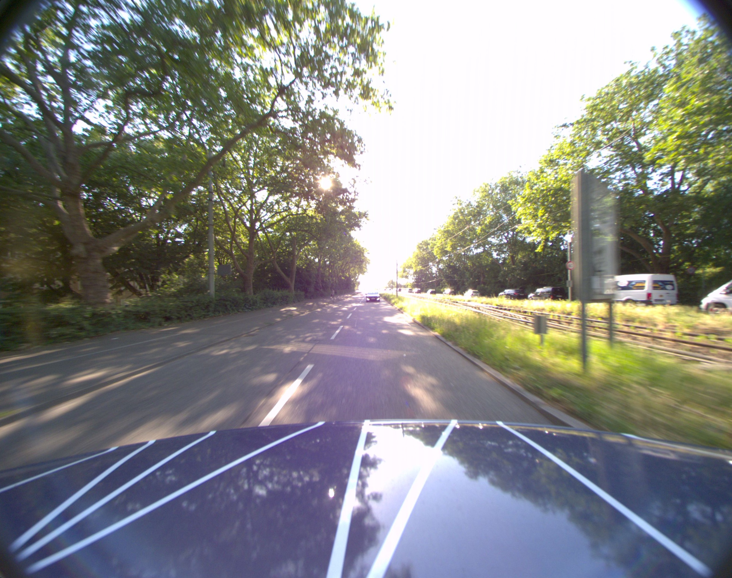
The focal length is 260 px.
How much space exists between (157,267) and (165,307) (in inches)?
704

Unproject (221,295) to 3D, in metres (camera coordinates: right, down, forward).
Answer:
(-9.83, 0.26, 17.28)

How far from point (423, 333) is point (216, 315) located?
12.8 metres

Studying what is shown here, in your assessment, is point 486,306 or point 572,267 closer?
point 572,267

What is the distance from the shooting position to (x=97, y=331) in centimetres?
911

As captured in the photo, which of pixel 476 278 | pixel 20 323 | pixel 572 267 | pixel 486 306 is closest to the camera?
pixel 20 323

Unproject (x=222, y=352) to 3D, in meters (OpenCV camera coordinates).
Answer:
(-4.38, 1.83, 7.76)

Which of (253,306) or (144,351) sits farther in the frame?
(253,306)

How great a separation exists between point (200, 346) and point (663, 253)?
1381 inches

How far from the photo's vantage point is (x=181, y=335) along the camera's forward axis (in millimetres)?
10072

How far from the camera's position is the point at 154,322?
36.9ft

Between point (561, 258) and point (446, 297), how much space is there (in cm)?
1493

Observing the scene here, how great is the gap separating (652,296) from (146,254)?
36.7 meters

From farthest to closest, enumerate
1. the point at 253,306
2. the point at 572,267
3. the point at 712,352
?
the point at 253,306, the point at 572,267, the point at 712,352

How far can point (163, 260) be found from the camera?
2216 centimetres

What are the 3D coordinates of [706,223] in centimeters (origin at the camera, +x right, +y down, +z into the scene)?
(2577, -519, 1954)

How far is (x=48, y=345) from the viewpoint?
778 cm

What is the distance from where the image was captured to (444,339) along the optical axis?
796cm

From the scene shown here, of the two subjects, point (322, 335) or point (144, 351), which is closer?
point (144, 351)

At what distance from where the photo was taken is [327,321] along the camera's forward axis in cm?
1377

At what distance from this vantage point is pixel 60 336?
792cm

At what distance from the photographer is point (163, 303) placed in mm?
11969

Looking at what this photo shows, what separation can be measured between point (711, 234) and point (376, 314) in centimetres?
2425
